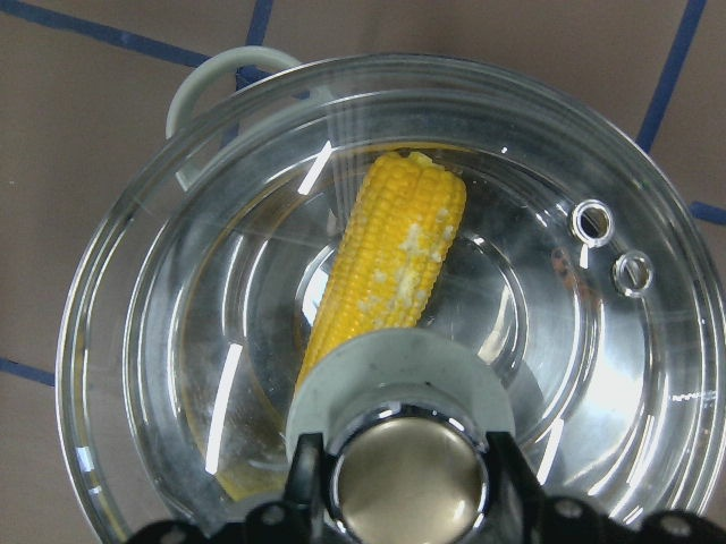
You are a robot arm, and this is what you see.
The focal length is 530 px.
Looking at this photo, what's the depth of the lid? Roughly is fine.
I'd say 22 cm.
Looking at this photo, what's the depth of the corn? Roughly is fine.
I'd say 24 cm.
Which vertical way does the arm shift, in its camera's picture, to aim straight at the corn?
Shift up.
